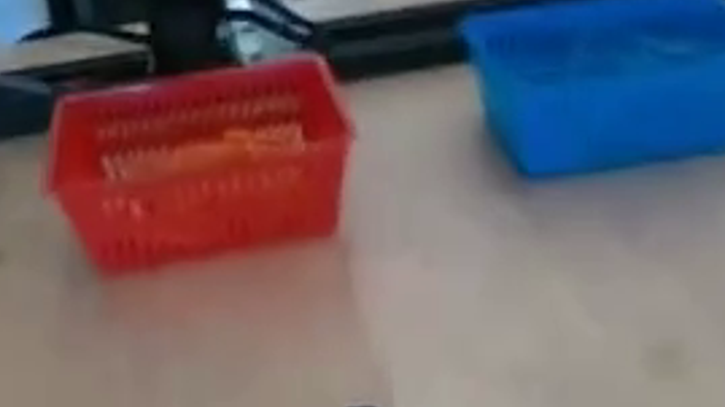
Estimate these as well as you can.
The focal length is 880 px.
[request] Say which is more distant from the camera: the surface at (160, 187) or the surface at (351, 208).
[reply] The surface at (351, 208)
[request] what is distance of the surface at (467, 365) to the camera
[reply] 36.5 centimeters
[request] How far from the camera would you say the surface at (278, 68) is?
[reply] 50.7 centimeters
[request] am i right that the surface at (578, 405) is further from camera than the surface at (532, 20)
Write 1 for yes and 0 for no.
[reply] 0
[request] How distant is the surface at (532, 20) from the surface at (160, 187)?
[reply] 25.6 centimeters
[request] The surface at (343, 66) is how far from the camera?
[reply] 62.2 centimeters
